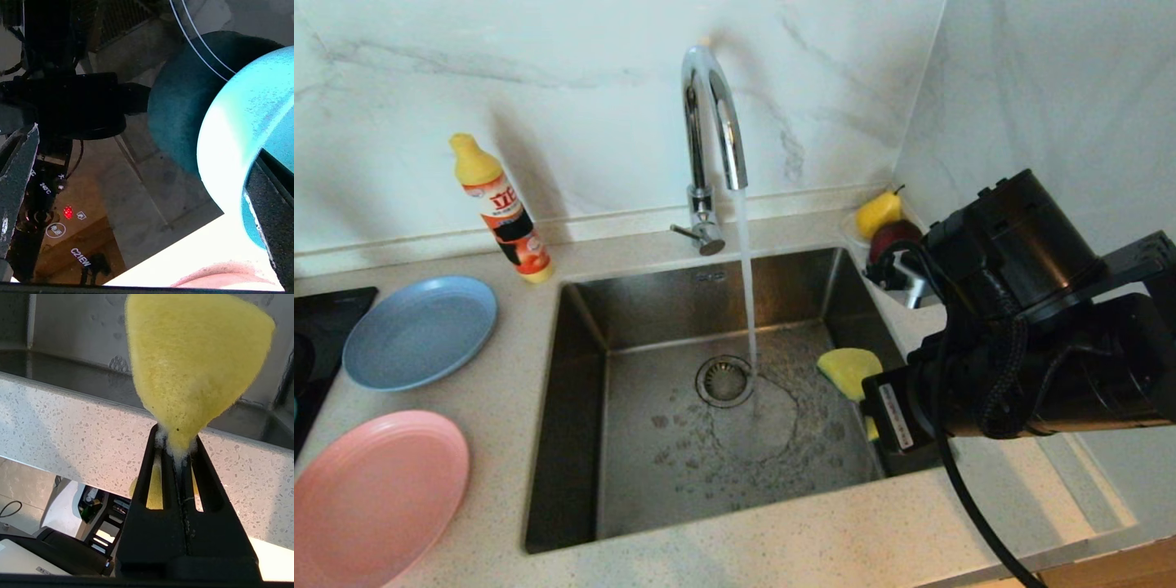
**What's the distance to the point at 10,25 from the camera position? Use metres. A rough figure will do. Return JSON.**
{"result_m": 0.11}

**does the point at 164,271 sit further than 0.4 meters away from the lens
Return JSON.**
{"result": false}

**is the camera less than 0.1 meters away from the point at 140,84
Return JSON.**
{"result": false}

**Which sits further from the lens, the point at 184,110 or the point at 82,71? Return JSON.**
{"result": "point at 184,110"}

